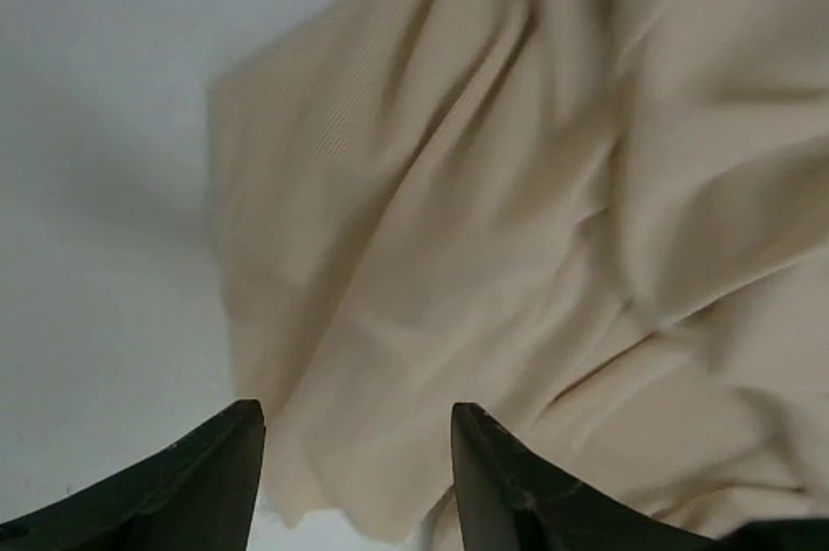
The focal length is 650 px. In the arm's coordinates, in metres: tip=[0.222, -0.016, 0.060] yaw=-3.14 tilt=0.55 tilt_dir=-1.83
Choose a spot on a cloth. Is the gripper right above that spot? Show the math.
Cloth: pixel (582, 188)
Spot straight below the gripper: (345, 338)
Offset right in the picture: about 0.071 m
Offset up in the picture: about 0.044 m
Picture right, in the arm's axes = (cos(yaw), sin(yaw)) = (cos(-3.14), sin(-3.14)) = (-1.000, -0.002)
Picture up, in the arm's axes = (-sin(yaw), cos(yaw)) = (0.002, -1.000)
Move = offset right * picture right + offset up * picture up = 0.071 * (-1.000, -0.002) + 0.044 * (0.002, -1.000) = (-0.071, -0.044) m
New position = tip + move = (0.222, -0.016) + (-0.071, -0.044) = (0.151, -0.060) m
Distance to move = sqrt((-0.071)^2 + (-0.044)^2) = 0.084 m
Lined up (within 0.02 m)? 0.084 >= 0.02, so no
